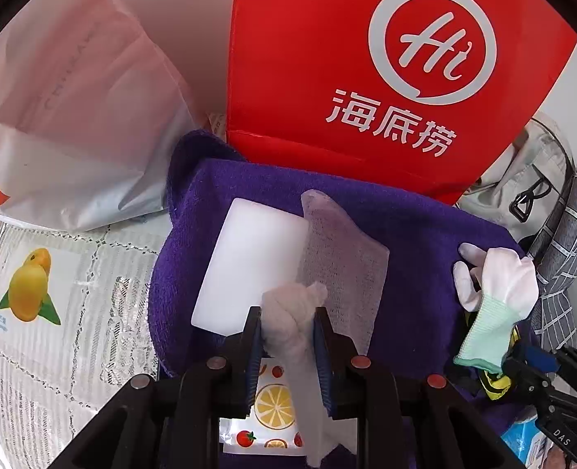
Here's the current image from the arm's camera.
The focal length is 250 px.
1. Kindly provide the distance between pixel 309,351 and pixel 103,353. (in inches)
The distance separating pixel 309,351 and pixel 103,353 is roughly 5.3 inches.
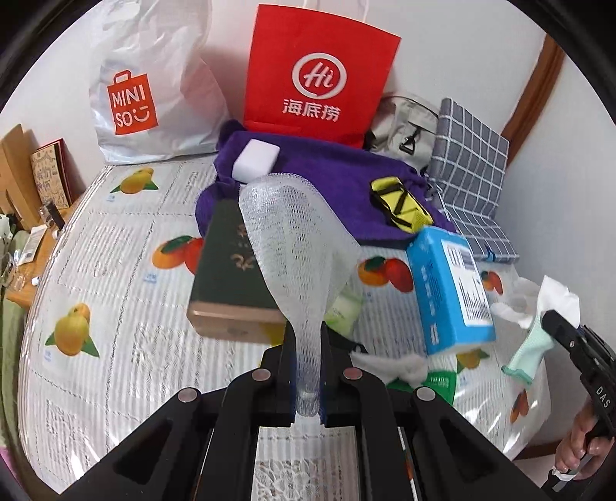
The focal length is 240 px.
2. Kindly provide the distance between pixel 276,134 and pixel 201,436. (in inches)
The distance separating pixel 276,134 and pixel 201,436 is roughly 16.4 inches.
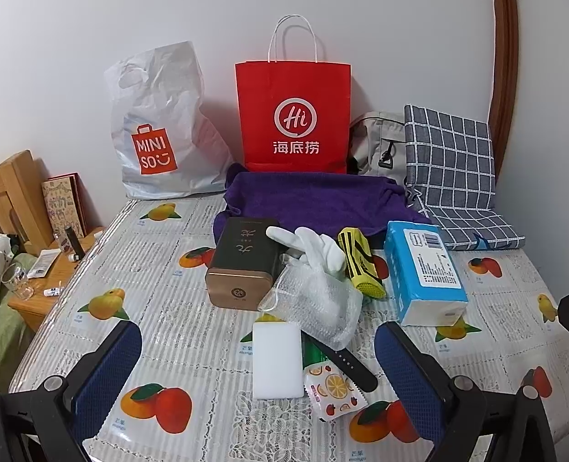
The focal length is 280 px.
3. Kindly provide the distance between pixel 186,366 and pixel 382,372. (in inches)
The distance separating pixel 186,366 and pixel 382,372 is roughly 8.8 inches.
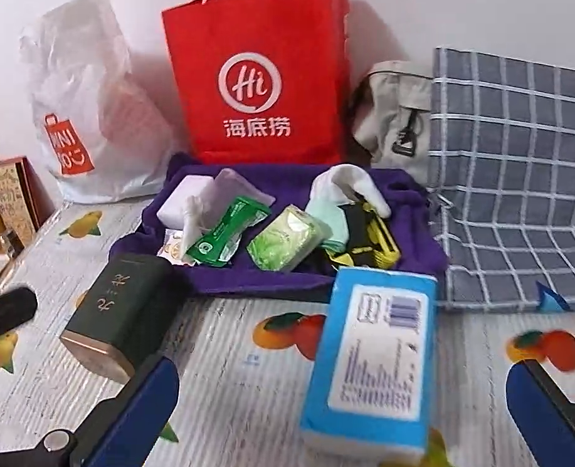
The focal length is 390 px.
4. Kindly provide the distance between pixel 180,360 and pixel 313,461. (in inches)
The distance separating pixel 180,360 and pixel 313,461 is roughly 6.4 inches.
